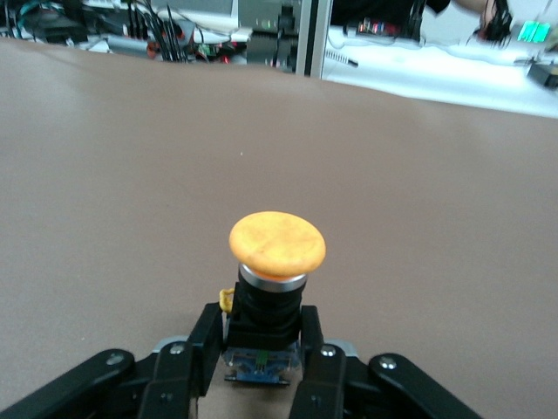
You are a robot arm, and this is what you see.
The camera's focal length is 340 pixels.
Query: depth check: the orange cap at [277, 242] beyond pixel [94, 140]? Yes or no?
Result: no
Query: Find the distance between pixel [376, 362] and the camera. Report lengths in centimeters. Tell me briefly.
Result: From where the picture was taken, pixel [376, 362] is about 11.2 centimeters away.
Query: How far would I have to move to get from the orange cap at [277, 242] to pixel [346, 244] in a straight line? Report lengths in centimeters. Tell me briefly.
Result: The real-world distance between the orange cap at [277, 242] and pixel [346, 244] is approximately 13.0 centimeters.
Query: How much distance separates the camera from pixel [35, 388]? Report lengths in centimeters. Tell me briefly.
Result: The z-distance from the camera to pixel [35, 388] is 15.5 centimeters.
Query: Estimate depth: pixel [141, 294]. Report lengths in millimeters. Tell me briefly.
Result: The camera sees pixel [141, 294] at a depth of 201 millimeters.
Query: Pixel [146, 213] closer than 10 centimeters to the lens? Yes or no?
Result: no
